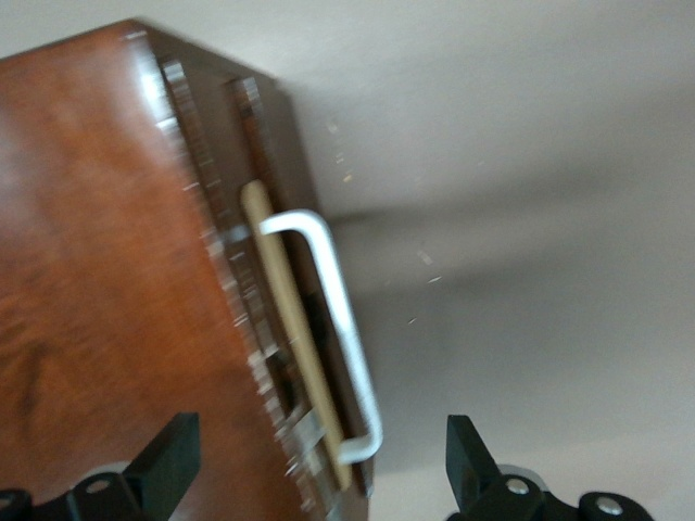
> How far must you still advance to be level with the white handle (centimeters)? Number only.
8
> Tell me the horizontal and vertical moves to align the end effector with the white handle. I need it in centimeters. Number only. Positive means right and down.
(1, 6)
